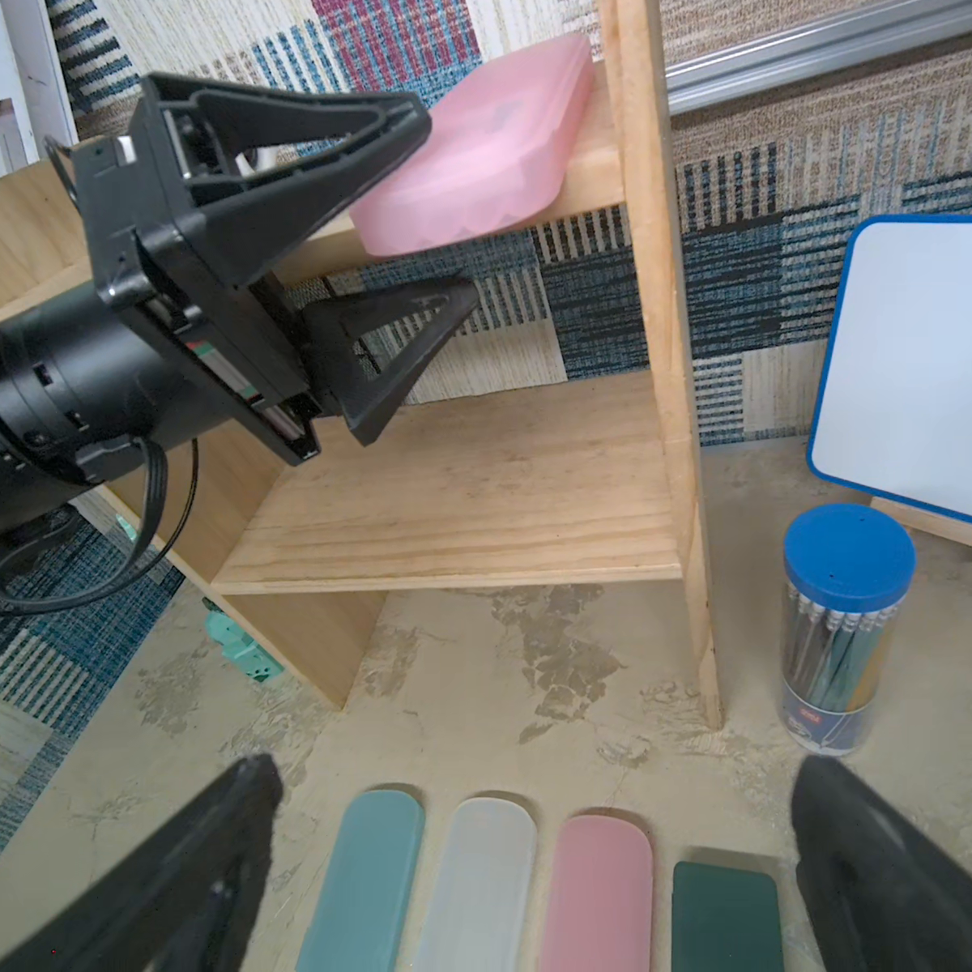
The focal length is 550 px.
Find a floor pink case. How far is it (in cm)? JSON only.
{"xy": [600, 888], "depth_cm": 41.6}
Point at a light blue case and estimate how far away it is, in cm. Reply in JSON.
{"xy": [362, 905], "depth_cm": 44.9}
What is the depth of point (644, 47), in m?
0.163
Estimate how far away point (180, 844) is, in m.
0.073
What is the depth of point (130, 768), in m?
0.606
